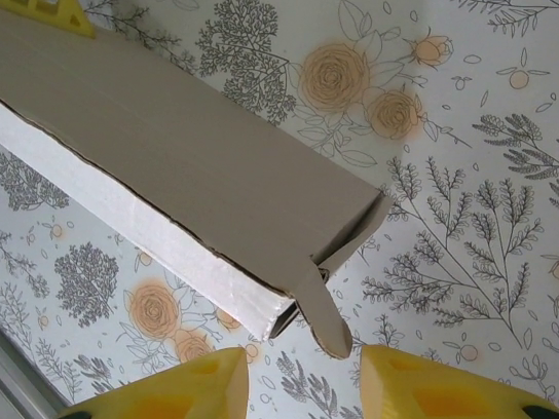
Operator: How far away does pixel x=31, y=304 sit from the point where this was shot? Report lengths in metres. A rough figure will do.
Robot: Estimated at 0.32 m.
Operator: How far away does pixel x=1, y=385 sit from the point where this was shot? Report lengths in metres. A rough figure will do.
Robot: Estimated at 0.33 m.
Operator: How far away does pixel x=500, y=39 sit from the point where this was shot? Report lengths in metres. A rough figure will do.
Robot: Estimated at 0.20 m.
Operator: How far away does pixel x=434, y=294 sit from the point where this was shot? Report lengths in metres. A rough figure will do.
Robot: Estimated at 0.22 m.
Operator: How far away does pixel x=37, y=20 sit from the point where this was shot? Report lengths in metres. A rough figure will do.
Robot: Estimated at 0.19 m.
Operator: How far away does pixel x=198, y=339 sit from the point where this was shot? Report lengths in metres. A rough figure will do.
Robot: Estimated at 0.27 m.
